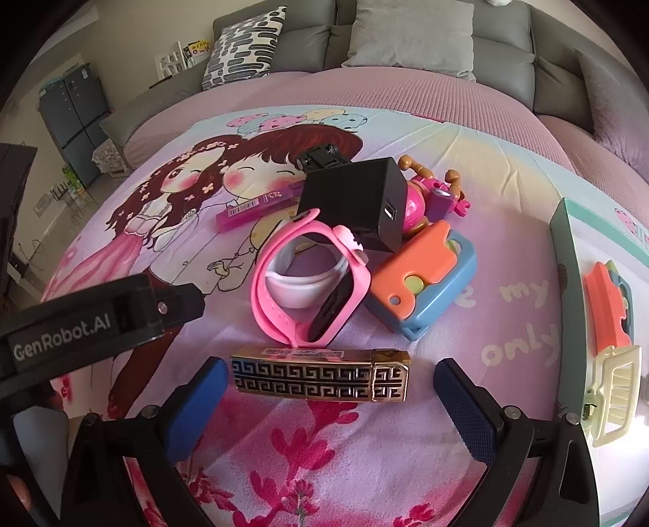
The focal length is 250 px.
### Is the pink watch positioned on the right or on the left of the orange-and-blue toy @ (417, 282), as seen in the image?
[A] left [B] right
[A]

### Does the pink watch measure under 2 cm across?
[A] Yes [B] No
[B]

